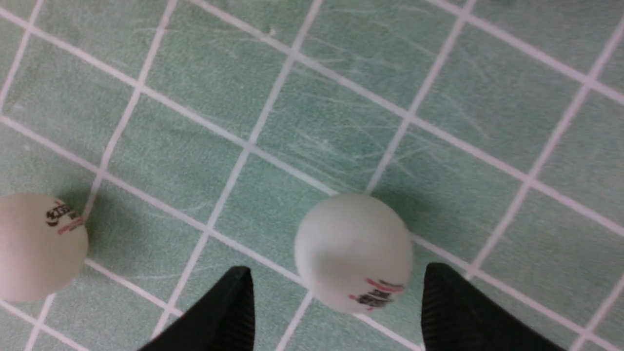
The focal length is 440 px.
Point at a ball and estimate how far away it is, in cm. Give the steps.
Position in the image: (354, 254)
Opposite edges: (324, 201), (384, 306)
Span in the image = √((384 - 324)² + (306 - 201)²) = 121 px
True span ≈ 4.0 cm
Distance = focal length · true span / span in the image = 440 · 4.0 / 121 = 14.5 cm
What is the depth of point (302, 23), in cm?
16.4
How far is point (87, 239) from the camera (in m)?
0.174
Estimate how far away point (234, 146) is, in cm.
17.3
